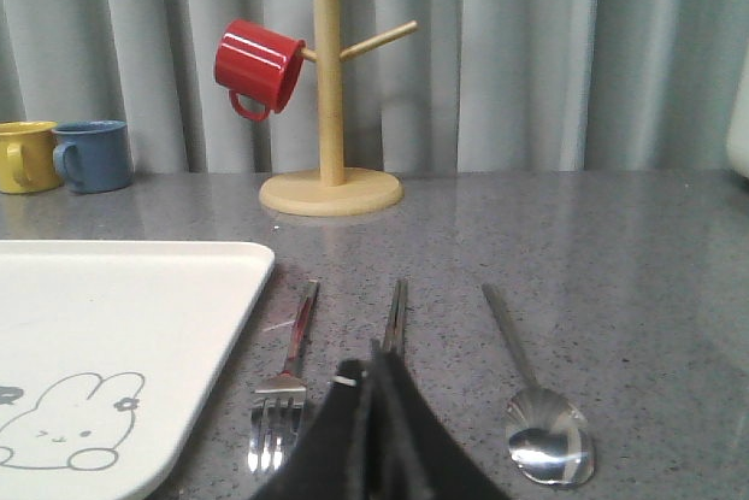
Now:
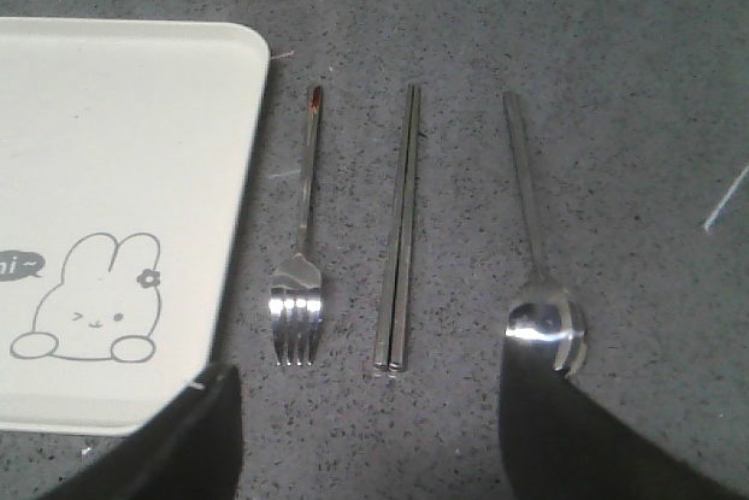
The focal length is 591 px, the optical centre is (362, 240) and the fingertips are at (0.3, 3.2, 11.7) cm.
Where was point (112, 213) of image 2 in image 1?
[103, 360]
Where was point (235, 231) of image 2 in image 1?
[222, 368]
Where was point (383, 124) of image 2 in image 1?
[373, 303]
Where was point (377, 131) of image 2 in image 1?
[368, 307]
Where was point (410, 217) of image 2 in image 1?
[399, 359]
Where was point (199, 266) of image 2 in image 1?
[181, 395]
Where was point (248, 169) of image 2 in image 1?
[242, 327]
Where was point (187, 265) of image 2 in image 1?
[168, 394]
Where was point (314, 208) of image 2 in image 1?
[304, 355]
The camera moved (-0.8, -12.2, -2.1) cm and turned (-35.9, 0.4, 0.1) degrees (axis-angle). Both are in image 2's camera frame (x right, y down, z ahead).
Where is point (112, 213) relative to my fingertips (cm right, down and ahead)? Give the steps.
Same point in image 1: (103, 360)
Lens distortion: small
Without the rotation = (103, 360) rotated by (35.9, -0.4, -0.1) degrees = (78, -28)
Shift in y = -28 - 213 = -241 px
Pixels from centre = -28 - 240 = -268 px
Depth = (focal length * move down - pixels from centre * move ahead) / shift = (591 * (-12.2) - (-268) * (-2.1)) / (-241) = (-7210.2 - 562.8) / (-241) = -7773 / (-241) = 32.3 cm
Right of the camera = (x - centre x) * depth / focal length = (112 - 362) * 32.3 / 591 = -13.7 cm
Down from the camera = (y - centre y) * depth / focal length = (213 - 240) * 32.3 / 591 = -1.5 cm
Offset = (right, down, depth) - fingertips = (-13.7, -1.5, 32.3) - (0.3, 3.2, 11.7) = (-14.0, -4.7, 20.6) cm
Would closing now pinch that exact spot? no
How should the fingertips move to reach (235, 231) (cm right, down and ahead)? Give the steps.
Same point in image 1: (222, 368)
Lens distortion: small
Without the rotation = (222, 368) rotated by (35.9, -0.4, -0.1) degrees = (208, -19)
Shift in y = -19 - 231 = -250 px
Pixels from centre = -19 - 240 = -259 px
Depth = (focal length * move down - pixels from centre * move ahead) / shift = (591 * (-12.2) - (-259) * (-2.1)) / (-250) = (-7210.2 - 543.9) / (-250) = -7754.1 / (-250) = 31.0 cm
Right of the camera = (x - centre x) * depth / focal length = (235 - 362) * 31.0 / 591 = -6.7 cm
Down from the camera = (y - centre y) * depth / focal length = (231 - 240) * 31.0 / 591 = -0.5 cm
Offset = (right, down, depth) - fingertips = (-6.7, -0.5, 31.0) - (0.3, 3.2, 11.7) = (-7.0, -3.7, 19.3) cm
Would closing now pinch that exact spot? no
